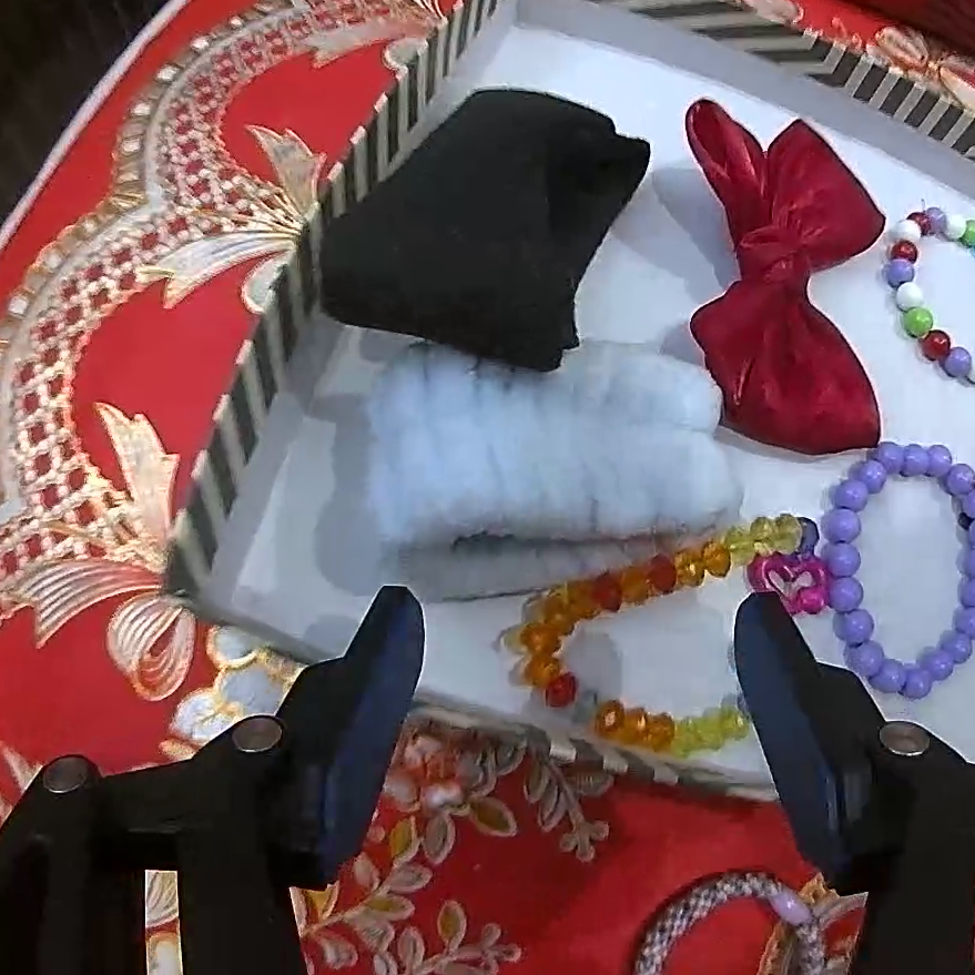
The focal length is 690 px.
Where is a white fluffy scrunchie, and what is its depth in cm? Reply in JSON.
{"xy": [507, 481], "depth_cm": 12.5}
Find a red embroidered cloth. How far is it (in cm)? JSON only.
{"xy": [14, 631], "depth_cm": 13.7}
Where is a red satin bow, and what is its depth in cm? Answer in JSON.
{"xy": [791, 376], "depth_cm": 17.0}
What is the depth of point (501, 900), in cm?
13.9
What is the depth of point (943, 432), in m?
0.194
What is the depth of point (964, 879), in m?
0.052
